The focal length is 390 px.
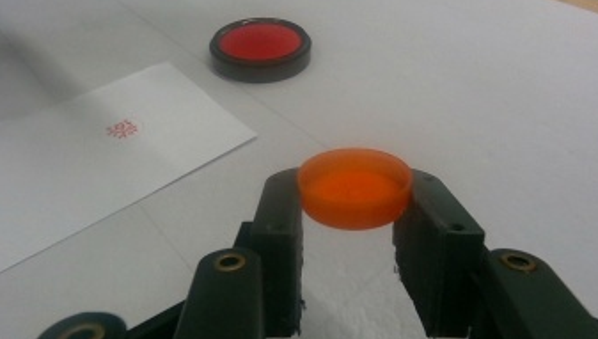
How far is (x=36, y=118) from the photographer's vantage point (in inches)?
8.94

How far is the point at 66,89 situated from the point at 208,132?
0.105m

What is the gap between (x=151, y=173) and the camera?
194 mm

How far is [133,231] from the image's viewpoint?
16.9 centimetres

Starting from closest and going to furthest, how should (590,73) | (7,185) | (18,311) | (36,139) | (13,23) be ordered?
1. (18,311)
2. (7,185)
3. (36,139)
4. (590,73)
5. (13,23)

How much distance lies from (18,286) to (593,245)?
235mm

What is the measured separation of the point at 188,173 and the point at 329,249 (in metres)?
0.081

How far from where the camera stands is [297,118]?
224 millimetres

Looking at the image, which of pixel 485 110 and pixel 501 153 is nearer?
pixel 501 153

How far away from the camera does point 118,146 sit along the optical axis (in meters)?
0.208

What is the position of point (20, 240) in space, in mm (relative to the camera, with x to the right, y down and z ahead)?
(-118, 30, 167)

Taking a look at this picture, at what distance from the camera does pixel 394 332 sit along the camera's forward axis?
0.135 metres

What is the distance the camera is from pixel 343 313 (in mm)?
141

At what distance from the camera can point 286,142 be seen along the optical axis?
8.21 inches

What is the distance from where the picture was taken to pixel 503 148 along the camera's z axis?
203 millimetres

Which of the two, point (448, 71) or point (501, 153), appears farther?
point (448, 71)

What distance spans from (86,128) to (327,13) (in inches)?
8.14

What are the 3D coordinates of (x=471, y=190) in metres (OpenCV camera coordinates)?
(0.083, 0.010, 0.182)

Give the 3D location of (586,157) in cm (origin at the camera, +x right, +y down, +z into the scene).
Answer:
(15.3, -0.7, 19.7)

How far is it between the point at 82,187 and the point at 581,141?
10.31 inches

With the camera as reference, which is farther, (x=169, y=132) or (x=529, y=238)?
(x=169, y=132)

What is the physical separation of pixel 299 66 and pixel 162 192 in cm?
12.2

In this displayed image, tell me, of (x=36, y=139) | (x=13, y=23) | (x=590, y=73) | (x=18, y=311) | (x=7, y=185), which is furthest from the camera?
(x=13, y=23)
